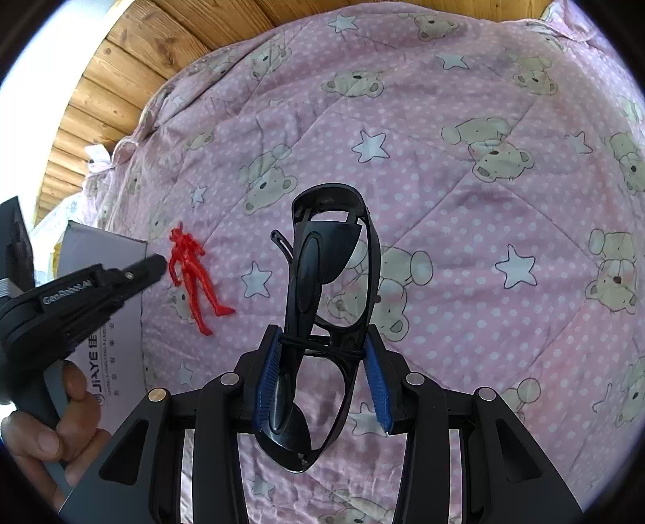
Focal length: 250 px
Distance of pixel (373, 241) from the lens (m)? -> approx. 0.114 meters
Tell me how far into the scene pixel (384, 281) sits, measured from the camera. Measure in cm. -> approx. 14.6 centimeters
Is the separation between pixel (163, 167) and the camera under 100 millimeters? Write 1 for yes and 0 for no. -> 0
